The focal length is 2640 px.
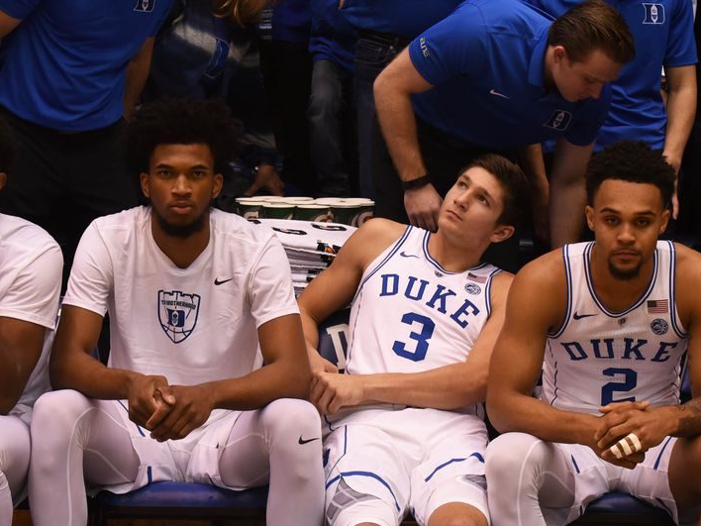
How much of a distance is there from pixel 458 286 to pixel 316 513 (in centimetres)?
159

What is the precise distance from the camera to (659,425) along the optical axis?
665 centimetres

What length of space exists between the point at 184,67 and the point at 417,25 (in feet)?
4.43

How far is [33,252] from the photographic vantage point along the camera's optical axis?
713 cm

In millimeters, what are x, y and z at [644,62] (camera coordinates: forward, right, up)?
(9584, 1067, 727)

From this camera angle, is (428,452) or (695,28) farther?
(695,28)

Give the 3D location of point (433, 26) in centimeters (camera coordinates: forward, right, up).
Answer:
(861, 27, 77)

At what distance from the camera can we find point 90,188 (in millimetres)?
8965

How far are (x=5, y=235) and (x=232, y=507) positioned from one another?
100cm

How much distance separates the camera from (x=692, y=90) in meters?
9.67

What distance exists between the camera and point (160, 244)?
24.3 ft

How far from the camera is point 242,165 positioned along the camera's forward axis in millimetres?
11447

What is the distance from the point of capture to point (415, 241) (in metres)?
8.51

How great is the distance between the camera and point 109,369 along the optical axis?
6.87 metres

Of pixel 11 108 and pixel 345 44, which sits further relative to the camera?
pixel 345 44

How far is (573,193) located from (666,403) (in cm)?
140

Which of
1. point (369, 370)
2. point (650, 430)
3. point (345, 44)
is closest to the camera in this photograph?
point (650, 430)

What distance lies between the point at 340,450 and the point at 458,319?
893 mm

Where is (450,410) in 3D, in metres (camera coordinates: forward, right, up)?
(7.83, 0.30, -0.44)

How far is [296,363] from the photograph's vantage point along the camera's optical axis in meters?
7.14

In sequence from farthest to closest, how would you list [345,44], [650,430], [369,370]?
[345,44] > [369,370] > [650,430]

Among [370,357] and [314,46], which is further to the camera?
[314,46]

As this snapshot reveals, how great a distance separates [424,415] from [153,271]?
942 millimetres
